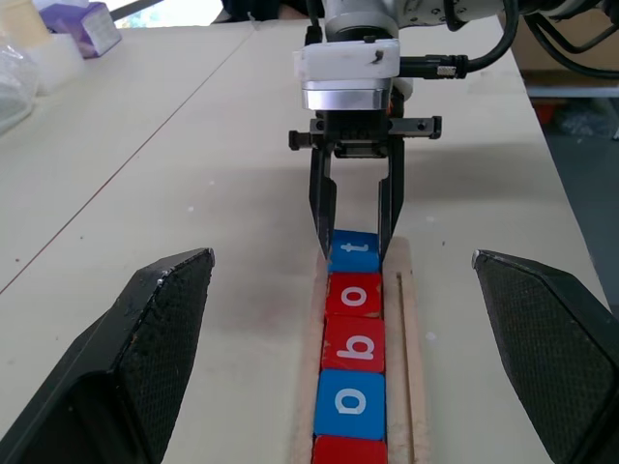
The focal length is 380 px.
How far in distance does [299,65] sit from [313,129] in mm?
51

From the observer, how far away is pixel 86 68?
1.809 feet

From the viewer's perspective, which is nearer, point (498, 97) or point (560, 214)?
point (560, 214)

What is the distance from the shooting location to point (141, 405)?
0.206ft

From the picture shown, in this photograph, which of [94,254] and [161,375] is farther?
[94,254]

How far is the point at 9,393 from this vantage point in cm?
19.6

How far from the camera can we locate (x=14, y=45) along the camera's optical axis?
44.1 centimetres

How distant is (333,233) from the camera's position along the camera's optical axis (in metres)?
0.249

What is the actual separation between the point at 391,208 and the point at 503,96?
0.250 meters

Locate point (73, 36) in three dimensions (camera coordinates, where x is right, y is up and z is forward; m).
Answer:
(-0.349, 0.296, 0.549)

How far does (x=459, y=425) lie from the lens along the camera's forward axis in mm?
170

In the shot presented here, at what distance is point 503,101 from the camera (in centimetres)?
37.6

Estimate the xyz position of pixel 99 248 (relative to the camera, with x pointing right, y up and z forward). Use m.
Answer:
(-0.151, -0.009, 0.270)

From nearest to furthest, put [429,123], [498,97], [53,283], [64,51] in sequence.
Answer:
[429,123] → [53,283] → [498,97] → [64,51]

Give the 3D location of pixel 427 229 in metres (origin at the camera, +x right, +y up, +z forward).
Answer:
(0.080, 0.004, 0.258)

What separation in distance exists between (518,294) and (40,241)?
0.318 meters

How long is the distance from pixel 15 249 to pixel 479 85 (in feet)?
1.491

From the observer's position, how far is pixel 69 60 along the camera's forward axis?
1.648 feet

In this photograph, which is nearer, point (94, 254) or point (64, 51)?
point (94, 254)

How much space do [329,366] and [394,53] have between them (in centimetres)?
15.1

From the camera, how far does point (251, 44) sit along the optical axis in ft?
1.851

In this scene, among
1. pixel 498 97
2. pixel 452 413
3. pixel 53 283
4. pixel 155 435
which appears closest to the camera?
pixel 155 435
